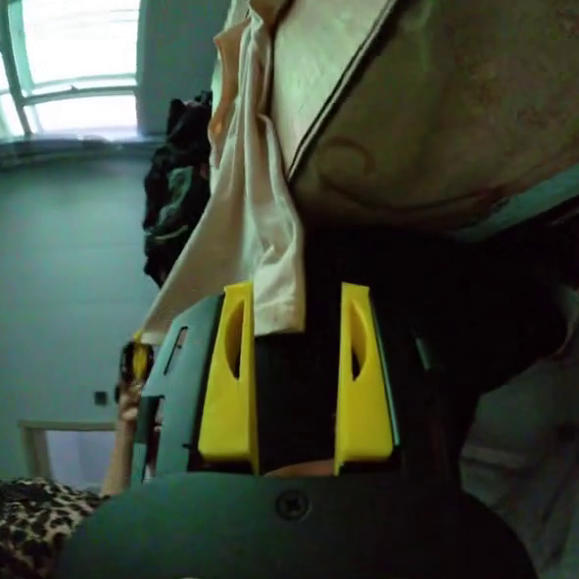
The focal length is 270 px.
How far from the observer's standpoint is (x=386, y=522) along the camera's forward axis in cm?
3.9

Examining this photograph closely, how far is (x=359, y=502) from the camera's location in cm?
4.3

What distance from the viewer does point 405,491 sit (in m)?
0.04

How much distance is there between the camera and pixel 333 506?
0.139 feet

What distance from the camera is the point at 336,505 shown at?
4.2 centimetres

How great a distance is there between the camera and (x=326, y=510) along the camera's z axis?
42 millimetres

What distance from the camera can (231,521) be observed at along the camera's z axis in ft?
0.13
